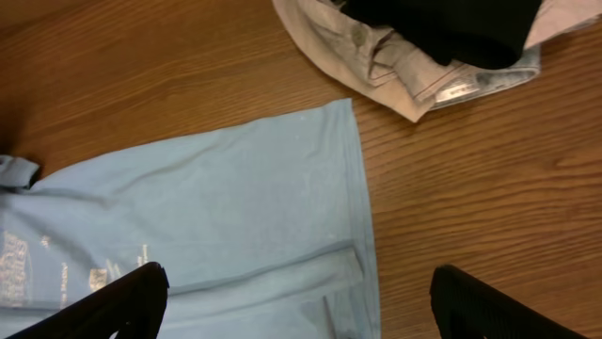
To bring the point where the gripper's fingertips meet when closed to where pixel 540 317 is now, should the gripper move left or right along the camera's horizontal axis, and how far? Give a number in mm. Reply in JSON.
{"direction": "right", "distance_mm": 49}

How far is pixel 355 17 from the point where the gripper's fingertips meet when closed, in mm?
235

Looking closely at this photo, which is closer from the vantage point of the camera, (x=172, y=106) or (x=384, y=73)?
(x=384, y=73)

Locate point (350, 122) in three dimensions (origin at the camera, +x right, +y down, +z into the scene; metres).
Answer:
(0.059, -0.052, 0.349)

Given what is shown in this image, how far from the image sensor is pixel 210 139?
370 mm

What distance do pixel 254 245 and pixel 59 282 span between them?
0.256m

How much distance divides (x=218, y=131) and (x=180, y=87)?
79 mm

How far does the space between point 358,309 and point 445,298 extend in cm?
26.7

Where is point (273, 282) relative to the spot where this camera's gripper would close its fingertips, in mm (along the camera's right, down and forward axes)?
(-28, 94, 247)

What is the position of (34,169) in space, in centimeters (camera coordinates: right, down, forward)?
(-34.8, 0.1, 39.8)

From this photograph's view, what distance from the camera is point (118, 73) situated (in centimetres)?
39.8

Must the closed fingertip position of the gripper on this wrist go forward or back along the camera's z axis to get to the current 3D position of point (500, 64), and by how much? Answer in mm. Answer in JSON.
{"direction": "forward", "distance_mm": 120}

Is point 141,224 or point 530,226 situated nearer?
point 530,226

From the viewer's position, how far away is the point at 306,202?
346mm

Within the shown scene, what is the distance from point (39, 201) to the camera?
1.291 feet

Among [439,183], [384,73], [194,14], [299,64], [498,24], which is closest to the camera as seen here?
[498,24]

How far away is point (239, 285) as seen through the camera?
0.347 meters

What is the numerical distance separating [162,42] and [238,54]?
4.18 inches

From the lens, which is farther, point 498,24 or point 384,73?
point 384,73

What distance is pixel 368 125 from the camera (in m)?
0.346

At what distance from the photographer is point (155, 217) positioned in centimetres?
37.0

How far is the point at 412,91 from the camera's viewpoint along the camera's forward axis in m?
0.275

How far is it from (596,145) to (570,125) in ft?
0.101

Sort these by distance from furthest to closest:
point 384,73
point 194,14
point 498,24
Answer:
point 194,14
point 384,73
point 498,24

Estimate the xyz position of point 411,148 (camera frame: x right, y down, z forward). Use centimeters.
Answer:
(12.5, -2.2, 33.7)

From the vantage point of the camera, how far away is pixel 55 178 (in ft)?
1.293

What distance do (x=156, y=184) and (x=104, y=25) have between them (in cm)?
23.2
